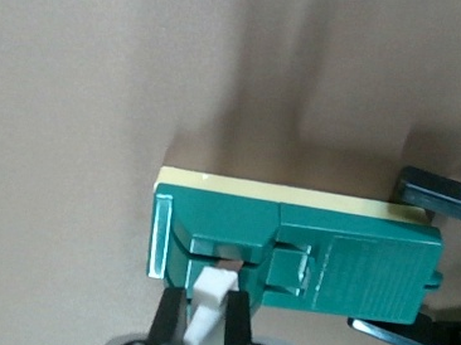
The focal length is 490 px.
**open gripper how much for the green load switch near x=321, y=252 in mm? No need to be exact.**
roughly 49 millimetres

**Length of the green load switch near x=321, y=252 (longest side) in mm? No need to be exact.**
roughly 117 millimetres

